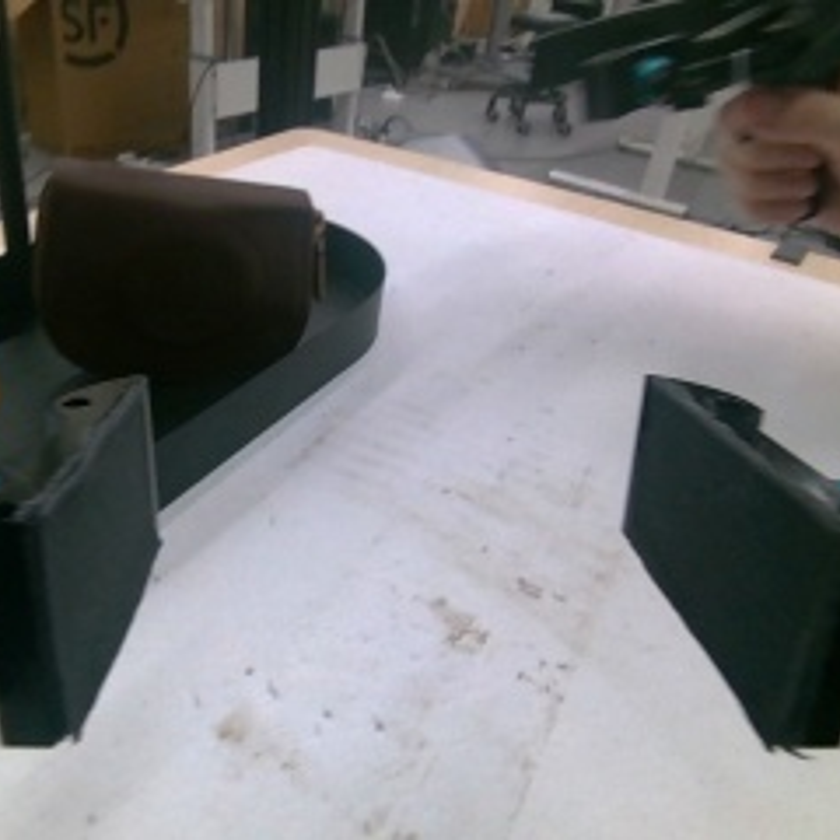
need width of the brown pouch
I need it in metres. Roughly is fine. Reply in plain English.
roughly 0.11 metres
